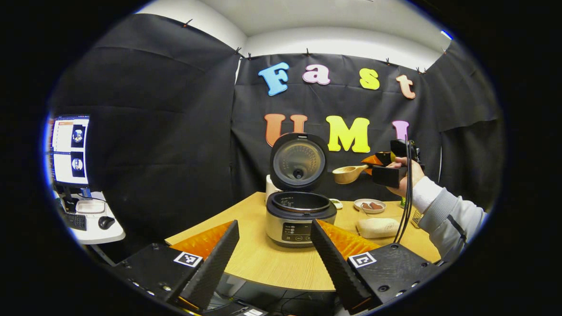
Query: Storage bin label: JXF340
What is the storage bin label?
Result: The storage bin label is JXF340.
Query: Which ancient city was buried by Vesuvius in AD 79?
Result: Pompeii
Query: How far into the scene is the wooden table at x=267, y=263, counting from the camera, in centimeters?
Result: About 31 cm from the camera.
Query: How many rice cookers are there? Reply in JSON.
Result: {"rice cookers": 1}
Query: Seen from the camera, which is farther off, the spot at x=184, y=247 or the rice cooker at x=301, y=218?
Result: the rice cooker at x=301, y=218
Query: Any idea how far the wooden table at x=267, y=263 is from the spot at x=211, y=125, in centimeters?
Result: It's about 95 cm.
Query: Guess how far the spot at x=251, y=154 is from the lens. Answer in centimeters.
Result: The camera is 105 cm from the spot at x=251, y=154.
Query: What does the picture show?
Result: A rice cooker with its lid open sits on a wooden table in front of black curtains with colourful letters, while a person's hand holds a device on the right.
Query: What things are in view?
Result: I can see a rice cooker, a ladle, a plate, a wooden table, colourful letters, black curtains, a computer screen, a mouse and a person's arm.
